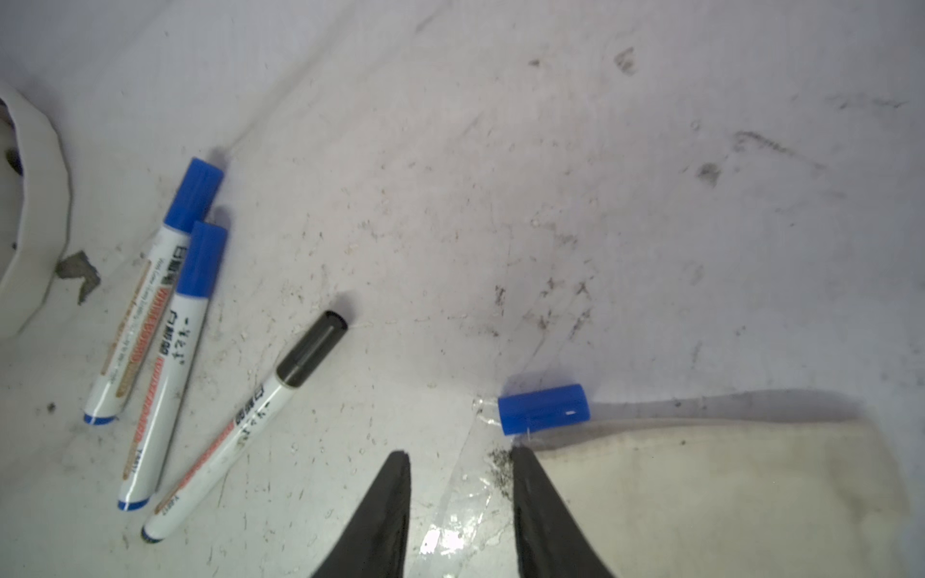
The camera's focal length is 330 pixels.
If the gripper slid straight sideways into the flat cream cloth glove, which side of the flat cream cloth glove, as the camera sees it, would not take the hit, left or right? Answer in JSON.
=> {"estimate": "right"}
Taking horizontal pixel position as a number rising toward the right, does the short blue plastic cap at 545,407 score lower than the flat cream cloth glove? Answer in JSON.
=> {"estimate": "yes"}
